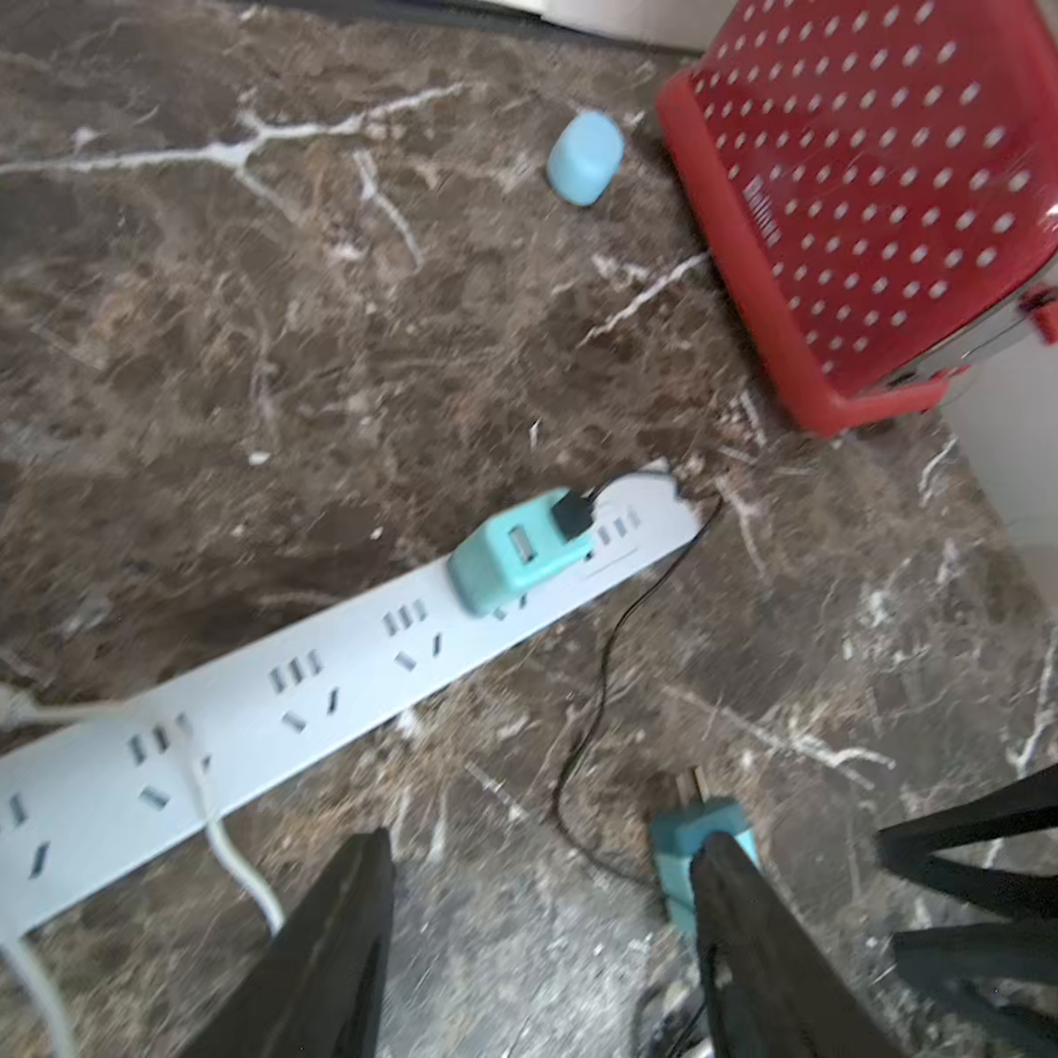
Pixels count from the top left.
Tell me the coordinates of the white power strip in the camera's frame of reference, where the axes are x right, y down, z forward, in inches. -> -3.7, 2.2, 7.7
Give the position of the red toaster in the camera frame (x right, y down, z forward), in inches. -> 7.6, -6.6, 13.1
